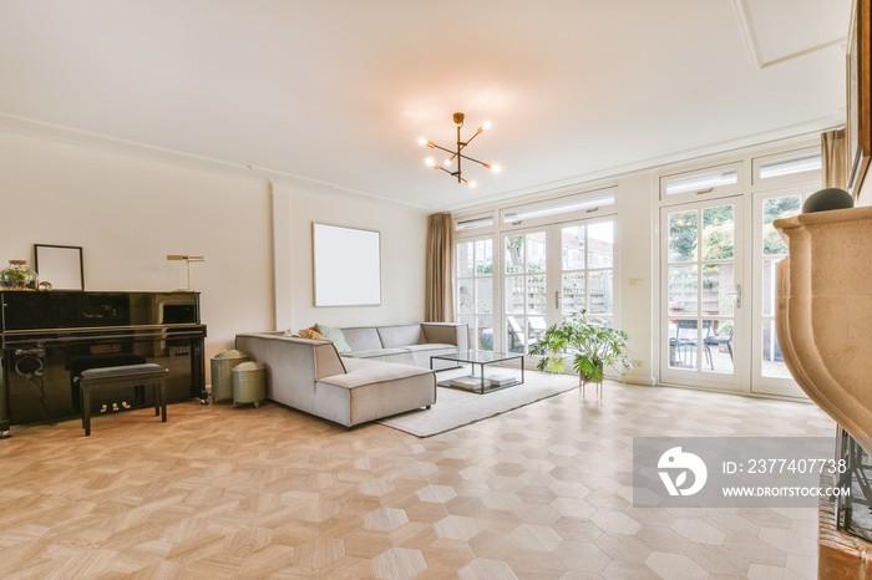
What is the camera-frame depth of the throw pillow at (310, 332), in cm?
470.1
